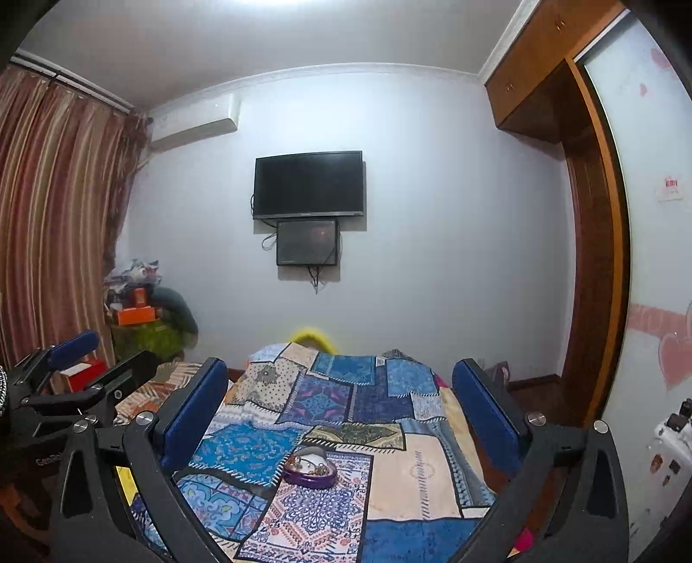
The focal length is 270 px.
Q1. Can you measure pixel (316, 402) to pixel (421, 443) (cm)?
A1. 38.5 cm.

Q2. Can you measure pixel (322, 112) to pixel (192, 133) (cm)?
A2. 106.0 cm.

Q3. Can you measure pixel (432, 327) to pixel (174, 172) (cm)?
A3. 234.2 cm.

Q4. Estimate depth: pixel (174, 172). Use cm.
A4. 179.0 cm.

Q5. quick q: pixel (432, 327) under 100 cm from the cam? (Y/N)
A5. N.

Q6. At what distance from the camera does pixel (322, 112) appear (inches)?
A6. 64.9 in.

